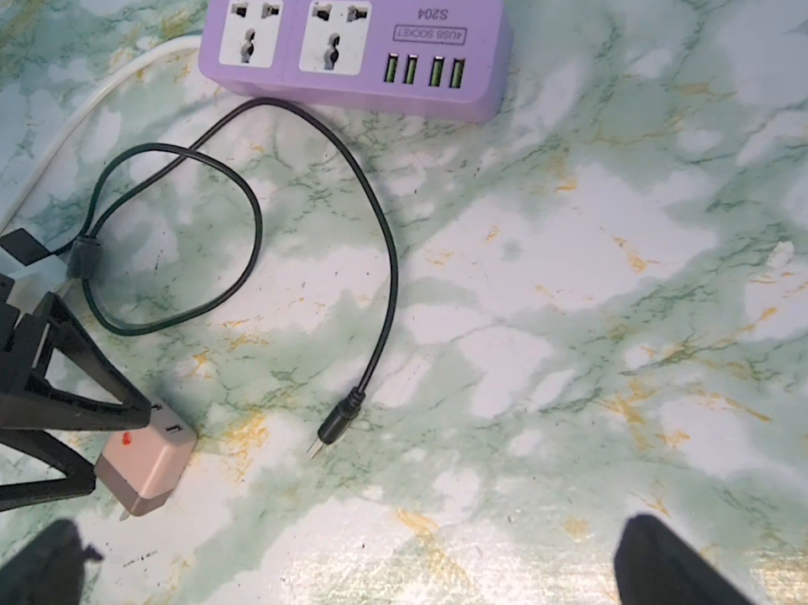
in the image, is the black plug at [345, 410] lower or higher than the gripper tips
higher
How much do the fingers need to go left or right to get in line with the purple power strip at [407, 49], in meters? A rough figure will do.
right: 0.03
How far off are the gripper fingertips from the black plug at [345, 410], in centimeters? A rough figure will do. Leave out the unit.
17
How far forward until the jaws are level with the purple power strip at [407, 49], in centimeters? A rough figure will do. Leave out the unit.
19
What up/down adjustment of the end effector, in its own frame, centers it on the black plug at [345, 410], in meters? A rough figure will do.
down: 0.10
